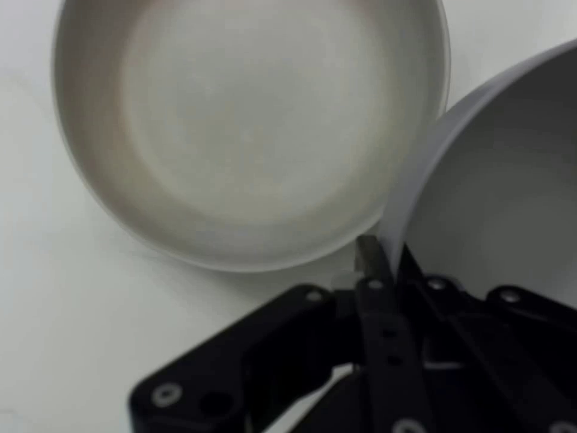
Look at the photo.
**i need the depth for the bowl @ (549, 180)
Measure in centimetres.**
roughly 20.7 cm

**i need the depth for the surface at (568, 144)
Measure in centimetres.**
roughly 19.5 cm

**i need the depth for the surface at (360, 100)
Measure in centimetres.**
roughly 27.6 cm

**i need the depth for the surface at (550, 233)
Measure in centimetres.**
roughly 21.5 cm

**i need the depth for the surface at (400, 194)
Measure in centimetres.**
roughly 15.5 cm

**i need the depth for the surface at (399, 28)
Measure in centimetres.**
roughly 25.3 cm

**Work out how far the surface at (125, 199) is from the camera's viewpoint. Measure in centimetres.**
roughly 26.6 cm

